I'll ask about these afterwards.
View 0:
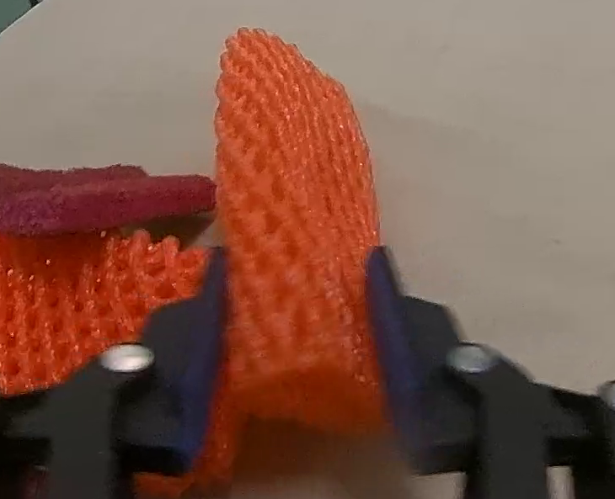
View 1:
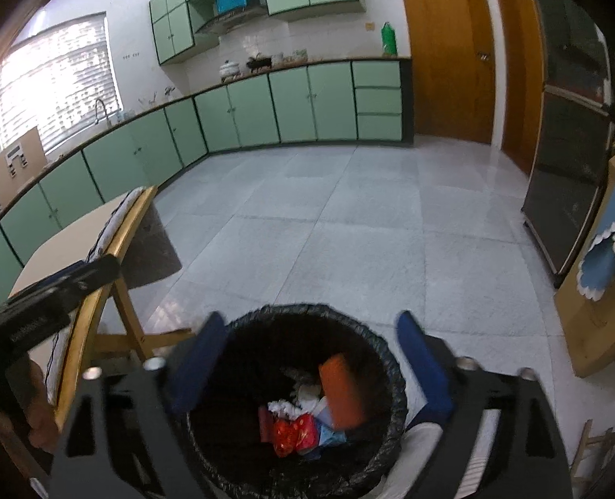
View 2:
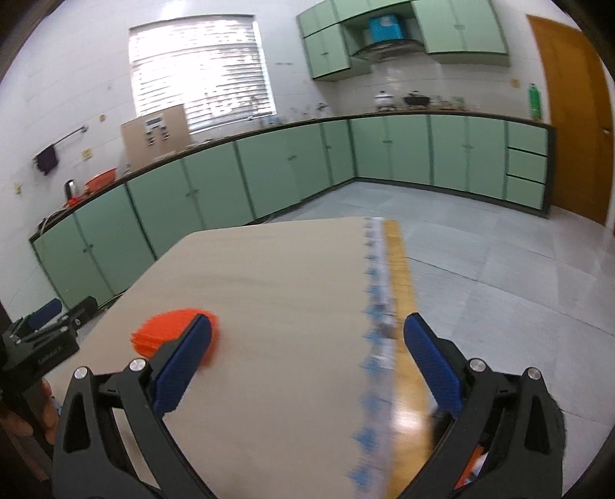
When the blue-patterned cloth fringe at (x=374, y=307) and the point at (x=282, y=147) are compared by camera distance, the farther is the point at (x=282, y=147).
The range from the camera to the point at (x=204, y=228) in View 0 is 0.192 metres.
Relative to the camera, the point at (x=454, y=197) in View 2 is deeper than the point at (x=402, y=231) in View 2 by 0.341 metres.
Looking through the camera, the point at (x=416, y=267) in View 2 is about 1.105 metres away.
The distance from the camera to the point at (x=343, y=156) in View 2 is 2.362 metres.
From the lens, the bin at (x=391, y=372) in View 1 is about 0.291 metres away.
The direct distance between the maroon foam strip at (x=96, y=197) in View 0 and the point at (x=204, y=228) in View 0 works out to 0.059 metres.
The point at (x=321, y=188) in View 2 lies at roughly 2.292 metres from the camera.
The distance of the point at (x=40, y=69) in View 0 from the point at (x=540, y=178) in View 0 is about 0.302 metres.
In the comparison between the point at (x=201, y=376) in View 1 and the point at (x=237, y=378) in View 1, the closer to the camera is the point at (x=201, y=376) in View 1.
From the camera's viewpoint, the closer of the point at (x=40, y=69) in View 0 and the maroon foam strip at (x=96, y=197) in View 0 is the maroon foam strip at (x=96, y=197) in View 0.
